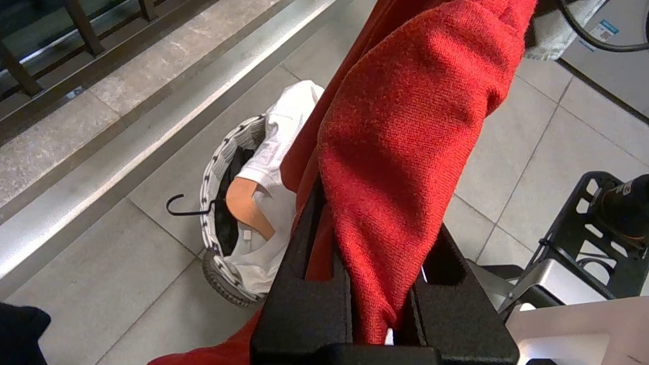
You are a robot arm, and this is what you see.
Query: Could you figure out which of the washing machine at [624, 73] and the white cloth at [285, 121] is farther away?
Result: The washing machine is farther.
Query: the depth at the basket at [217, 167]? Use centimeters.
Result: Roughly 69.3 cm.
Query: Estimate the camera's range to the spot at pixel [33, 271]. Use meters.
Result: Its depth is about 0.811 m.
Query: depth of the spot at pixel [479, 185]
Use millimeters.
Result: Around 1182 mm.
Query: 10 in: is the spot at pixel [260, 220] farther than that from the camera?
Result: yes
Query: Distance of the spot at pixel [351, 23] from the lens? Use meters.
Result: Maybe 1.362 m.
